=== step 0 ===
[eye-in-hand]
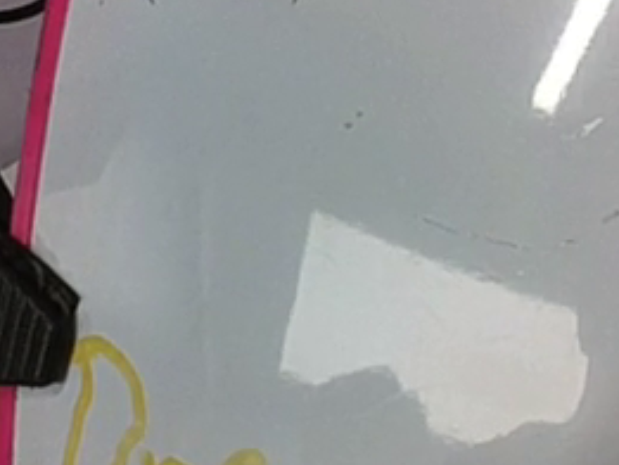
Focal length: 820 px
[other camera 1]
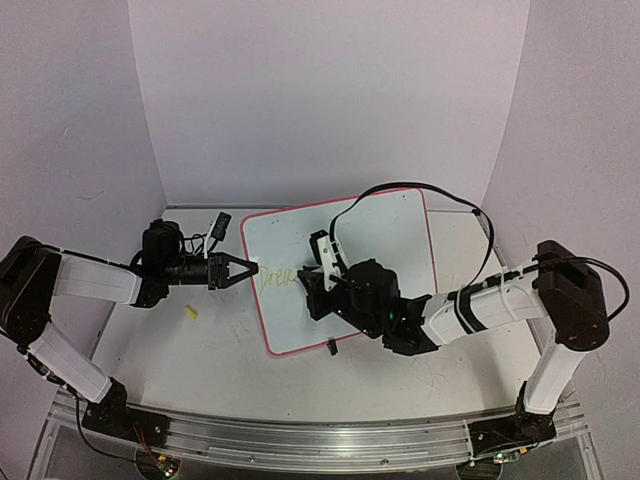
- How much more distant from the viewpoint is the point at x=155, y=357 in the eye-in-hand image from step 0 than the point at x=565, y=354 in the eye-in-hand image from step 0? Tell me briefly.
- Just about 3.1 centimetres.
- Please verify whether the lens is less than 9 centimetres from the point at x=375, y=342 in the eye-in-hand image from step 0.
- No
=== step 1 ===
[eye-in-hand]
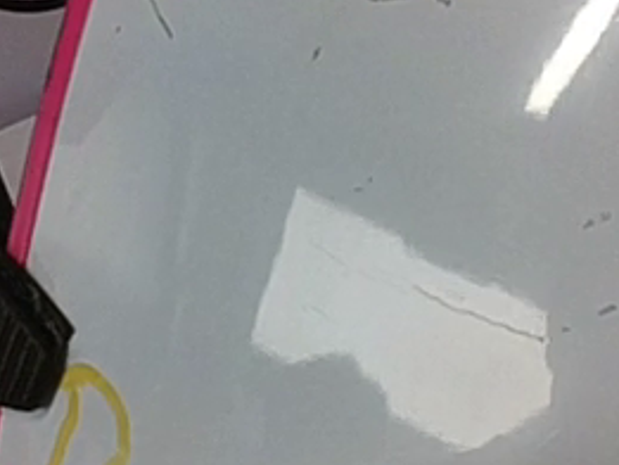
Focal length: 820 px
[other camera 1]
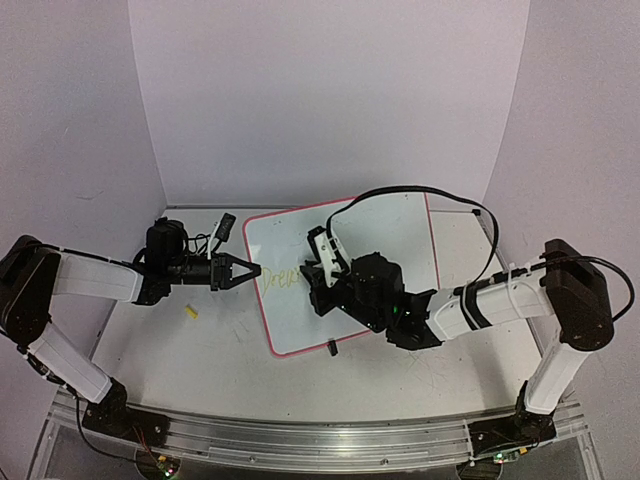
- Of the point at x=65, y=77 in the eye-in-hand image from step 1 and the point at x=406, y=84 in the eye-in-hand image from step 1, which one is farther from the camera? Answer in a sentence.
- The more distant is the point at x=65, y=77 in the eye-in-hand image from step 1.
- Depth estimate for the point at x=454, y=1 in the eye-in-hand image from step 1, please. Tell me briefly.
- Close to 13.8 centimetres.
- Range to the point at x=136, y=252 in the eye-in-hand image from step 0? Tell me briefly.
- Around 15.8 centimetres.
